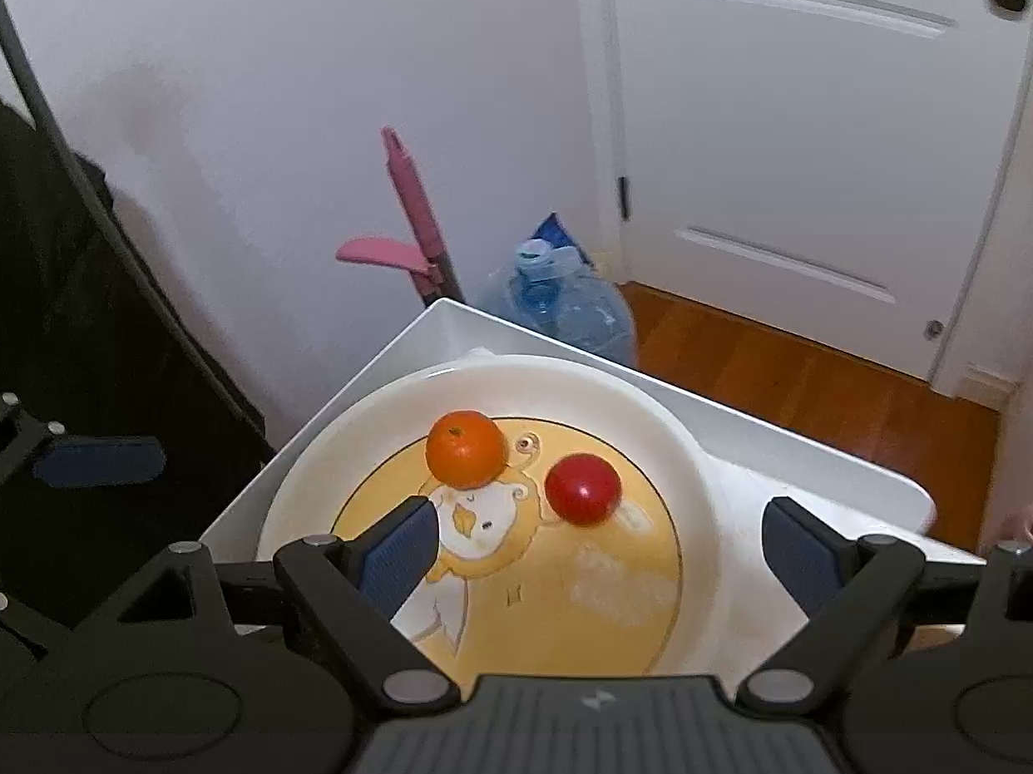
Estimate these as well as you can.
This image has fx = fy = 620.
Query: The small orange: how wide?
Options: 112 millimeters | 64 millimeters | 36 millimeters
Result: 36 millimeters
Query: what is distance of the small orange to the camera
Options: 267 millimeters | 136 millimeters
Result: 267 millimeters
